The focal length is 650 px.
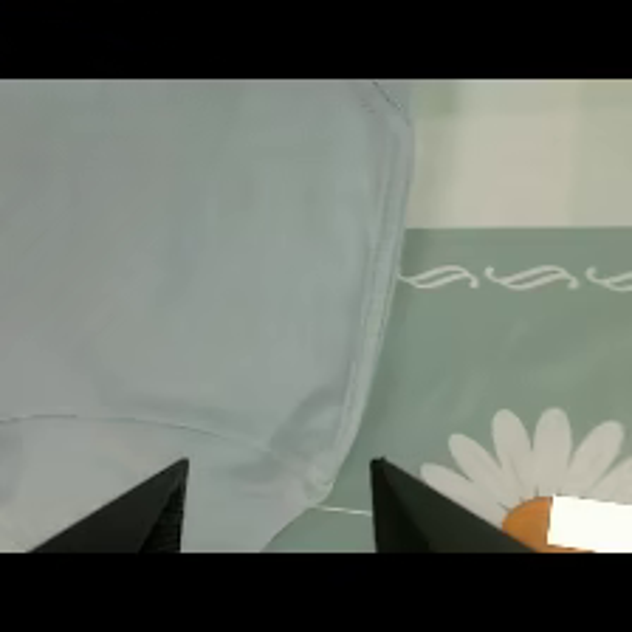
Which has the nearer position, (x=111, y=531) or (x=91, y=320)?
(x=111, y=531)

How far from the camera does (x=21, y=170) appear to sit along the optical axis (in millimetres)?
298

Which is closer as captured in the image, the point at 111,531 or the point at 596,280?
the point at 111,531

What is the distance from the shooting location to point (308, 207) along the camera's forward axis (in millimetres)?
267

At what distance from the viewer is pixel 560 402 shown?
0.268 meters

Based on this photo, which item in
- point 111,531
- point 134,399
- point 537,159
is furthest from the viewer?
point 134,399

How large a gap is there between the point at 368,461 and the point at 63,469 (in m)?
0.172

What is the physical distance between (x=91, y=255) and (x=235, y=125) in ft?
0.311

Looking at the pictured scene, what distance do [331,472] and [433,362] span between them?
2.97 inches

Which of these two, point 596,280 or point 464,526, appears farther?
point 596,280

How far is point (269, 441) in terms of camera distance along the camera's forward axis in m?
0.315

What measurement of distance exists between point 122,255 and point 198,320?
46mm

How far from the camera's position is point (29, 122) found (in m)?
0.287

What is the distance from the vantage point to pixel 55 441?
35.5 centimetres

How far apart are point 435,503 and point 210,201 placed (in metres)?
0.170

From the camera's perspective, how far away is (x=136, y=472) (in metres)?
0.347

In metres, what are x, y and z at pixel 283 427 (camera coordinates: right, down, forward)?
(0.005, 0.036, 0.310)

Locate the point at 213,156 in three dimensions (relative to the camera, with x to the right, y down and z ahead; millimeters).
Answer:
(-25, -81, 270)

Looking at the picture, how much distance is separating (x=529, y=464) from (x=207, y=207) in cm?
17.8

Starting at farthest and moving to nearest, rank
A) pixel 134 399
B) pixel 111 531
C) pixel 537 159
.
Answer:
pixel 134 399 > pixel 537 159 > pixel 111 531

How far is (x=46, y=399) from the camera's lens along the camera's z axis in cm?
34.6

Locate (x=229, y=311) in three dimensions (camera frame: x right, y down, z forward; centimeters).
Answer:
(-2.0, -1.8, 29.6)

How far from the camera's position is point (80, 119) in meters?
0.280
